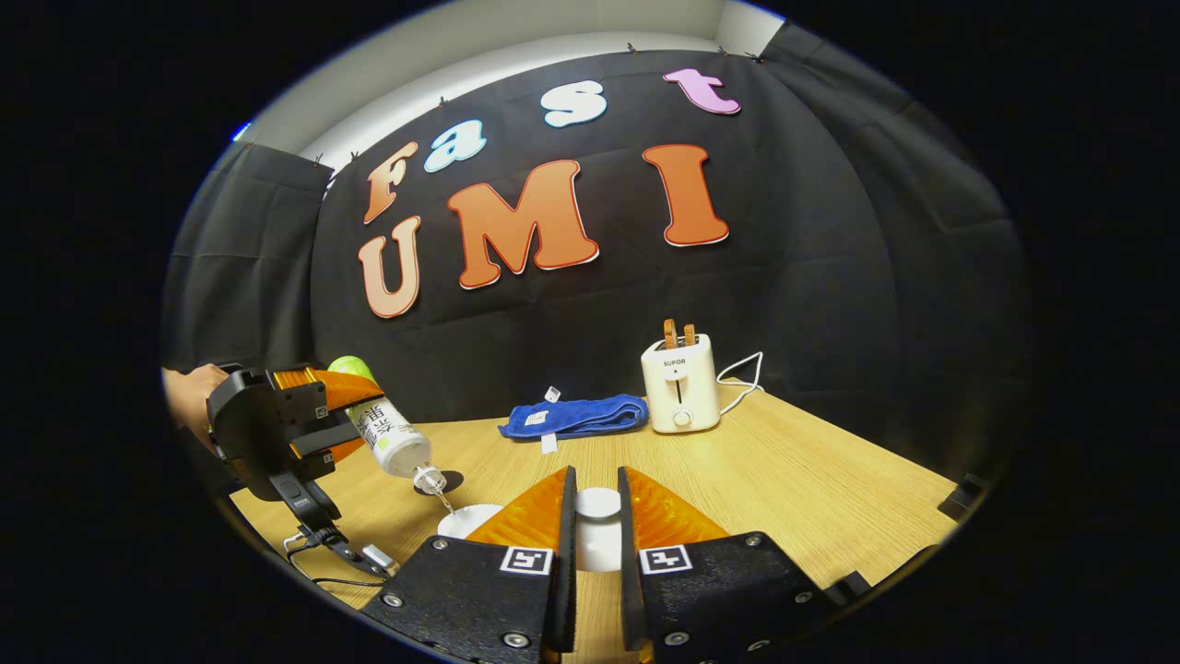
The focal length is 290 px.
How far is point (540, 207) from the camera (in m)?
0.602
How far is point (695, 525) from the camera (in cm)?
8.3
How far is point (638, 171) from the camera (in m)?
0.559
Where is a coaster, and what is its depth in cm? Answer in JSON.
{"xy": [455, 479], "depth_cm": 37.8}
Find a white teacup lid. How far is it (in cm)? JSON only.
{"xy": [599, 501], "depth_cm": 11.4}
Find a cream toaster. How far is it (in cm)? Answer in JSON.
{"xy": [681, 383], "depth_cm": 41.1}
